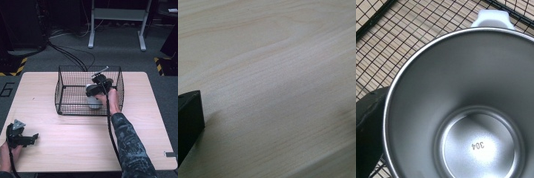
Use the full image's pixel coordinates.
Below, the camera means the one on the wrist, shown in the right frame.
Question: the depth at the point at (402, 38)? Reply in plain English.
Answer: 235 mm or so.

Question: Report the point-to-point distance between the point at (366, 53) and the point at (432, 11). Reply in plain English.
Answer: Just about 93 mm.

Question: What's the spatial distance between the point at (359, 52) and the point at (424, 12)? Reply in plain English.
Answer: 91 mm or so.

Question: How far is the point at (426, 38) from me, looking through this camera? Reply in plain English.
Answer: About 228 mm.

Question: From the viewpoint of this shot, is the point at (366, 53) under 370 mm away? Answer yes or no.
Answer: Yes

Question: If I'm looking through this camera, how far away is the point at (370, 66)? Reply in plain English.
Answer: 231 mm.

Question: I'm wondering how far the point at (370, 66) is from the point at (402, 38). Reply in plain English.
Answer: Somewhere around 48 mm.

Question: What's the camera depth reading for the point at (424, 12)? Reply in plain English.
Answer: 239 mm from the camera.

